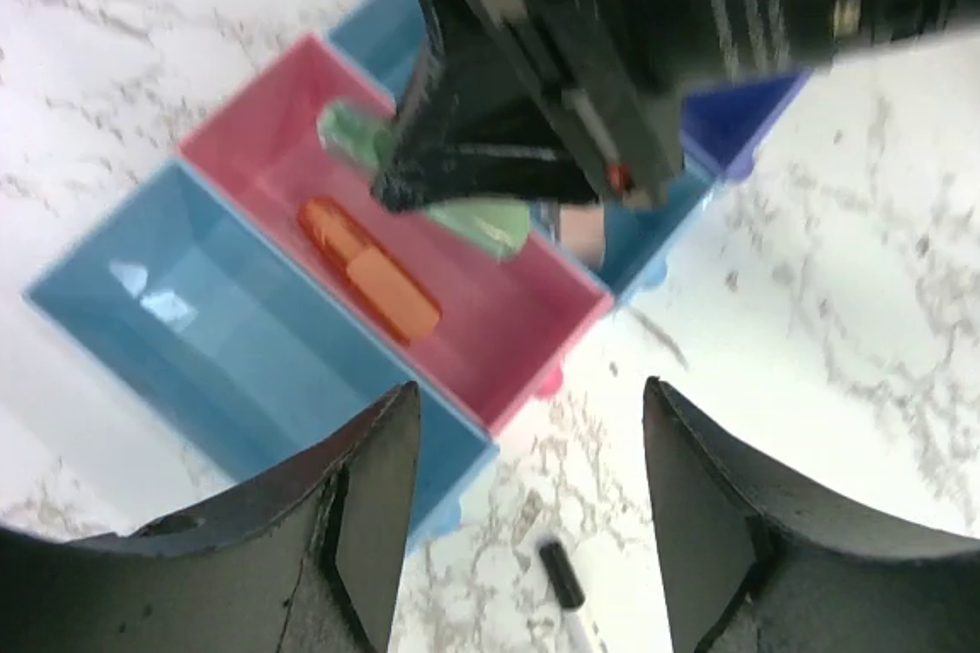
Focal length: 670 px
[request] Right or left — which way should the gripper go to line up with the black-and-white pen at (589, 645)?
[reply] Right.
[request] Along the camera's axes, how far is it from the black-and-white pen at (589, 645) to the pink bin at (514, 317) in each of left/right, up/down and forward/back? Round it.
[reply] 1 inch to the left, then 6 inches up, then 1 inch forward.
